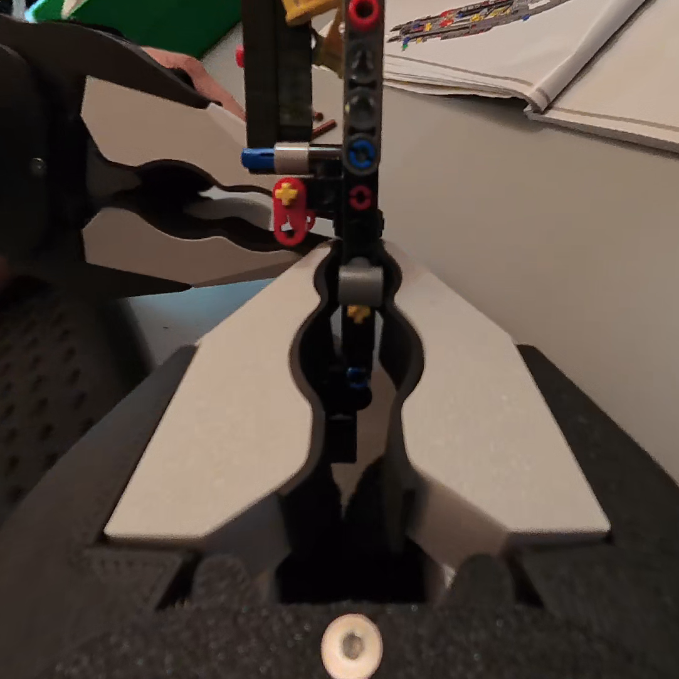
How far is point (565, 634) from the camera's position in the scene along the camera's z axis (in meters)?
0.052

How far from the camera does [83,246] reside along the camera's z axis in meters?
0.187

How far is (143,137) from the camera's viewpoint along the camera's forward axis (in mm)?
165

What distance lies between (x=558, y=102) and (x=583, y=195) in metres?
0.062

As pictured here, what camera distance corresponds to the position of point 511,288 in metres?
0.200

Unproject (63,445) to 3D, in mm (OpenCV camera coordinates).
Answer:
(-134, 49, 259)

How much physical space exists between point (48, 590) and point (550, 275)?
185 mm

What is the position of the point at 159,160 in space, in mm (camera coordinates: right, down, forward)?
(-59, -61, 167)

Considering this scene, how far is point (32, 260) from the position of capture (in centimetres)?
19.3

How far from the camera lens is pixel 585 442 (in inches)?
2.97

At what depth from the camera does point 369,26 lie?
93 millimetres

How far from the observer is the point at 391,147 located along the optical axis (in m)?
0.286

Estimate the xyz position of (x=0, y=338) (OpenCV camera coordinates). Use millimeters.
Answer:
(-228, -5, 356)

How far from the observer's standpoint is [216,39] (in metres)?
0.529
